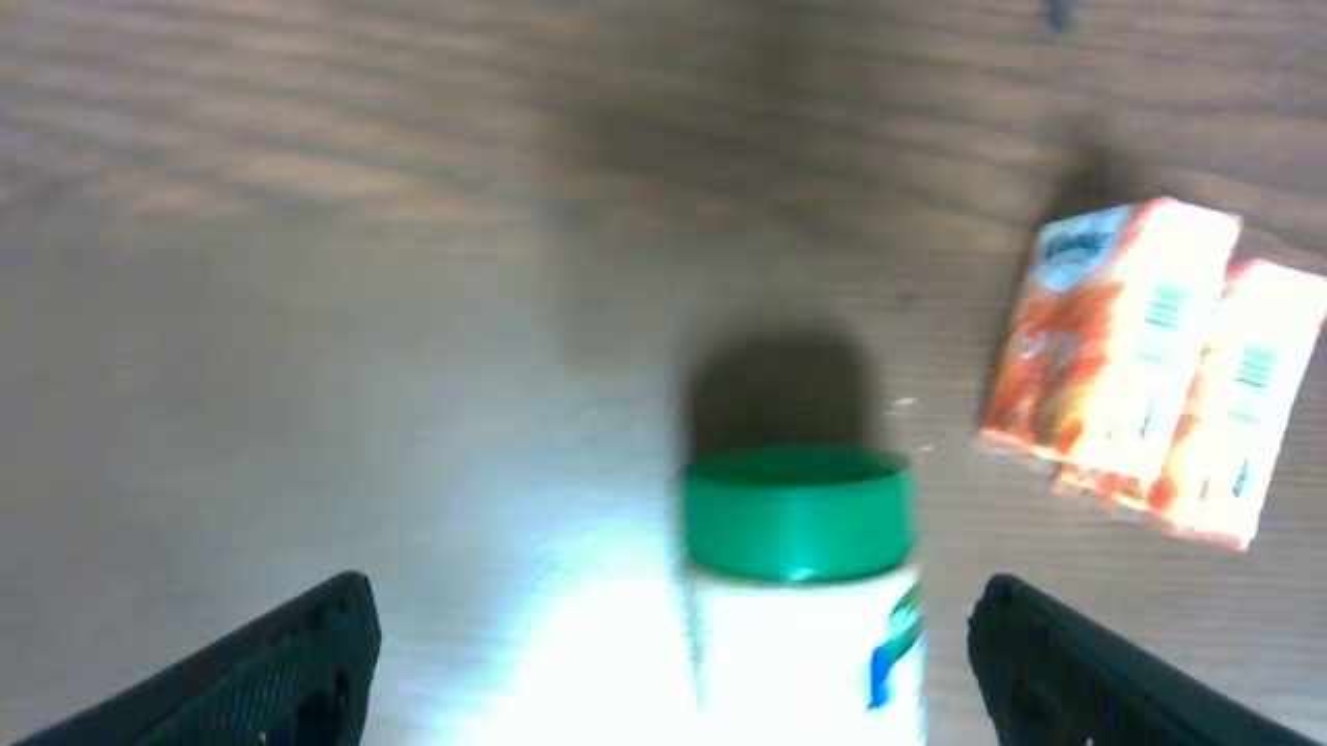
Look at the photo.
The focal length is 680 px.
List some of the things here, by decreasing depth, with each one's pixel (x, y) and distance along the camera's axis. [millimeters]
1. orange and white box: [1213, 483], 176 mm
2. orange and white box: [1102, 351], 174 mm

